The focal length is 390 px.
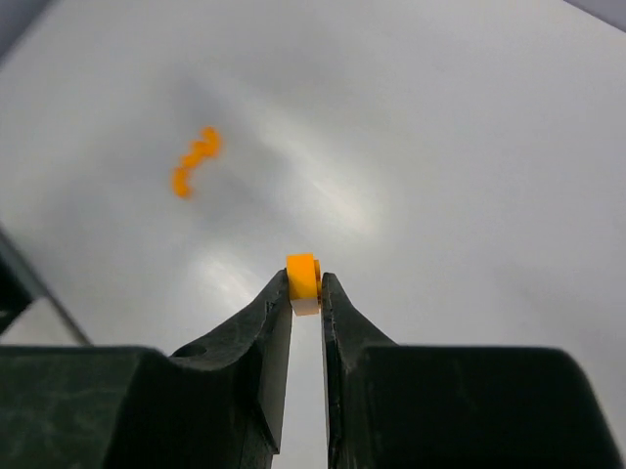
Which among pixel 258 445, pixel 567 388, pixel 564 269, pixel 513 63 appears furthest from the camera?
pixel 513 63

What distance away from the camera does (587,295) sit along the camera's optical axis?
380 mm

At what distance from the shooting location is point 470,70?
450 millimetres

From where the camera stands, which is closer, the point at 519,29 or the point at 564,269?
the point at 564,269

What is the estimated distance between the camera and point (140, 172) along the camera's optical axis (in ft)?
1.76

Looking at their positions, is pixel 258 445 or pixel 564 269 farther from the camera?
pixel 564 269

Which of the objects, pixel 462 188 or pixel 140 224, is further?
pixel 140 224

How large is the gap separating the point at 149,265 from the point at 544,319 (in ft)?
1.55

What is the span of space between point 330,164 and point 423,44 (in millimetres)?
188

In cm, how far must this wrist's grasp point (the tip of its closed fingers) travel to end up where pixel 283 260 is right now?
31.6

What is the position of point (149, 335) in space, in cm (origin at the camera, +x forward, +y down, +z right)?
(48.7, 13.2, -21.9)

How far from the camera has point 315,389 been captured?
0.43 m

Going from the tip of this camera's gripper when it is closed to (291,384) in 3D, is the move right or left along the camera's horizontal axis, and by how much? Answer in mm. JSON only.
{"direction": "left", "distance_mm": 28}

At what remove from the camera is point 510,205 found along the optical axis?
1.354 ft

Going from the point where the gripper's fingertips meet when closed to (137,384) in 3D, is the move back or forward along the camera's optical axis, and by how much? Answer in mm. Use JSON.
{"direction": "back", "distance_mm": 116}

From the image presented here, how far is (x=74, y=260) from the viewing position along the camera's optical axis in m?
0.54

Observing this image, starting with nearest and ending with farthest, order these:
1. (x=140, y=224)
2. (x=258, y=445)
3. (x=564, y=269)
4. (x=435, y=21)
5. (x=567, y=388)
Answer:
(x=567, y=388), (x=258, y=445), (x=564, y=269), (x=435, y=21), (x=140, y=224)

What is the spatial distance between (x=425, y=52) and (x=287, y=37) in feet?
0.61

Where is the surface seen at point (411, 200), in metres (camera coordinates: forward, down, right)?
(0.440, -0.036, 0.103)

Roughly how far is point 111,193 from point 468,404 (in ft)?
1.97

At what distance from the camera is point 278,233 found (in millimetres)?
471

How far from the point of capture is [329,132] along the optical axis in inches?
18.86

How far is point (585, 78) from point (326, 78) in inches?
11.64

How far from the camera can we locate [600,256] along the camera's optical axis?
1.259 ft

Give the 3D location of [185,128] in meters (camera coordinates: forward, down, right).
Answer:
(0.532, -0.145, -0.189)

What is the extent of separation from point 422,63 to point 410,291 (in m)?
0.28

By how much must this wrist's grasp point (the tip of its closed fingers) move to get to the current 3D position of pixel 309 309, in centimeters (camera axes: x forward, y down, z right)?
(0.0, 1.1, 0.1)
